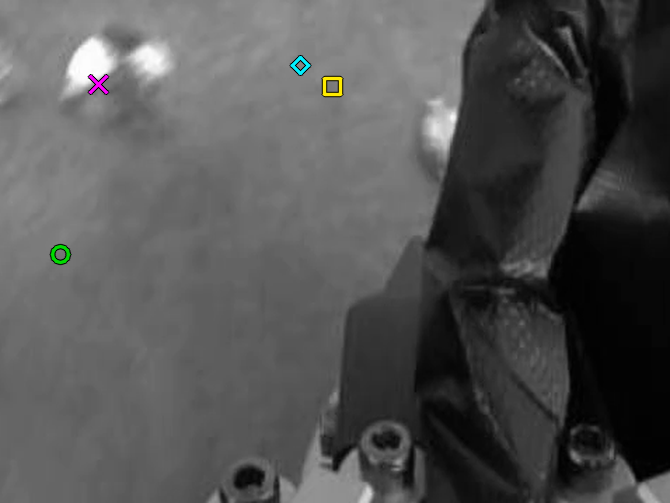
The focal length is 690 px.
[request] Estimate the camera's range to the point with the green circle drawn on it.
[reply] 36.8 cm.
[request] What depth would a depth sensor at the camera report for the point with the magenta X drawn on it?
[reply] 39.8 cm.
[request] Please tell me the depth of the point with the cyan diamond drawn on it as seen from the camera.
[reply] 43.5 cm.
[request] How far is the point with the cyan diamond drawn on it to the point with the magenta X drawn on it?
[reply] 11.8 cm.
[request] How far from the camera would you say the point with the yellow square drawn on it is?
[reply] 43.6 cm.
